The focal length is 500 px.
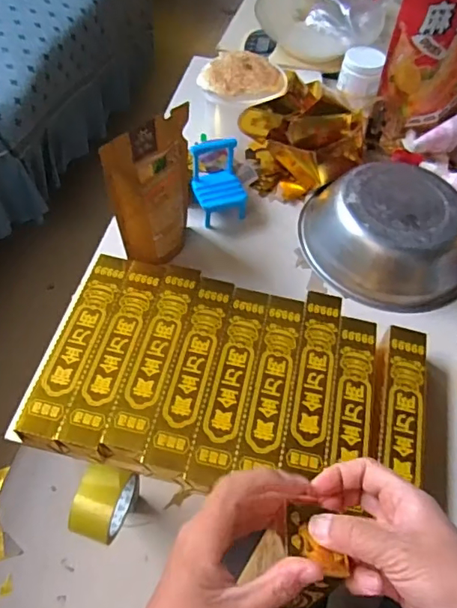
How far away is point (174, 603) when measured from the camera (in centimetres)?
31.3

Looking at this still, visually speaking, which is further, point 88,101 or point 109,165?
point 88,101

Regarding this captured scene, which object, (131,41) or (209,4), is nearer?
(131,41)

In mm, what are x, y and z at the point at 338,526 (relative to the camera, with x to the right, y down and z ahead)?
(71, 144, 323)

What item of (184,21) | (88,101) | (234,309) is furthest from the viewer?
(184,21)

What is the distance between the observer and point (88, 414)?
1.624 ft

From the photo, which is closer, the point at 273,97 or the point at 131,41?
the point at 273,97

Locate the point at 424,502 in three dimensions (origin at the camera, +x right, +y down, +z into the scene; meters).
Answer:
(0.128, 0.130, 0.327)

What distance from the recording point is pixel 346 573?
1.067ft

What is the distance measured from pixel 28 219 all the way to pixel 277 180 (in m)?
0.692

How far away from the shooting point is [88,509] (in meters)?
0.593

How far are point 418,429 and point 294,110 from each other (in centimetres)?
46.8

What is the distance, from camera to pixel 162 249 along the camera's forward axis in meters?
0.643

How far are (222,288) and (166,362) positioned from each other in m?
0.118

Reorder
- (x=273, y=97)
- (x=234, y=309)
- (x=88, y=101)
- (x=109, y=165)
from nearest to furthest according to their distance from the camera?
(x=109, y=165) → (x=234, y=309) → (x=273, y=97) → (x=88, y=101)

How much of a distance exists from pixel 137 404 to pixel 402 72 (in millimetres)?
631

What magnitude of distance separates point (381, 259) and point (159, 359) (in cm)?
31.3

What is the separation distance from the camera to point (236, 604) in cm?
30.8

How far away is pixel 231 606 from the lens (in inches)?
12.12

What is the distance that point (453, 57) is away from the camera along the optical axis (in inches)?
29.29

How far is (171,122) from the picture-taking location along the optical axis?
56.0 centimetres

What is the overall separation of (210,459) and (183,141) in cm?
36.6

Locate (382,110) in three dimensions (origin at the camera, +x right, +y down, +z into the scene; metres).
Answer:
(0.250, -0.314, 0.805)
